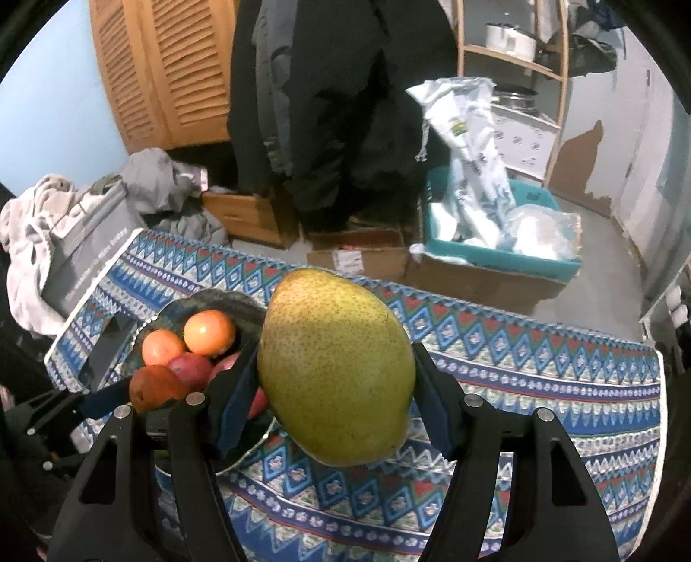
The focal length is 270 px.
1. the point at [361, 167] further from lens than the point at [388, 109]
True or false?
True
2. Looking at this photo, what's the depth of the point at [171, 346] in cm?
28.7 centimeters
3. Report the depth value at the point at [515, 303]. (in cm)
49.2 centimeters
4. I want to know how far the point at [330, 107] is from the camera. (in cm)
41.2 centimeters
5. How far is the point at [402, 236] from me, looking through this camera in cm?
72.7 centimeters
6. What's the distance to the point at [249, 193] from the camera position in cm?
83.2 centimeters
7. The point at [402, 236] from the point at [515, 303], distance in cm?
35.9 centimeters
